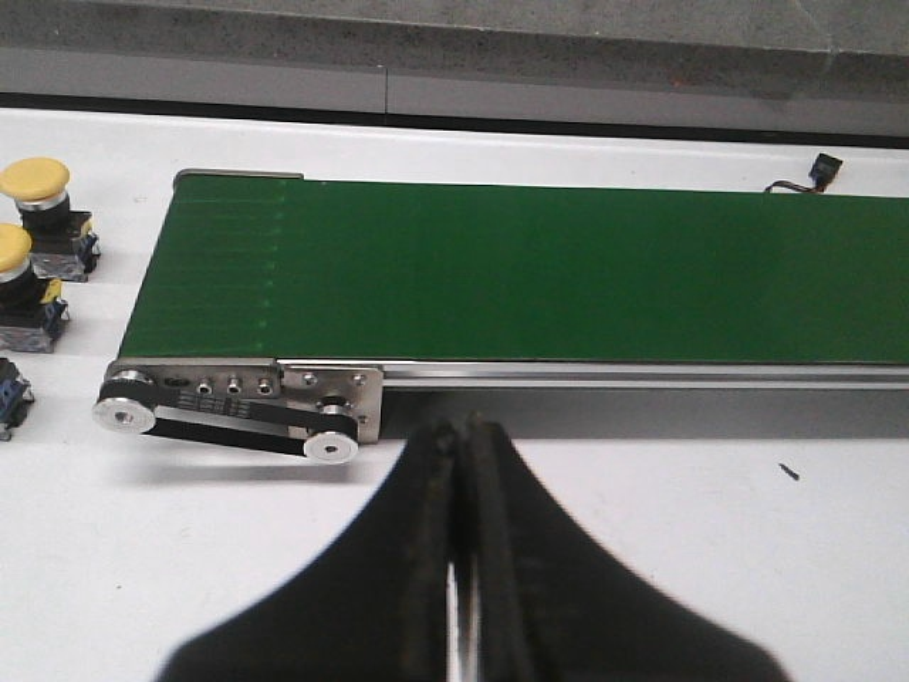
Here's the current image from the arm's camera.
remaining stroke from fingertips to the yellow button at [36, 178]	323 mm
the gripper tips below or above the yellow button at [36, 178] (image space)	below
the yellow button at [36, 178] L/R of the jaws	left
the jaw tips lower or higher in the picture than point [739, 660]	higher
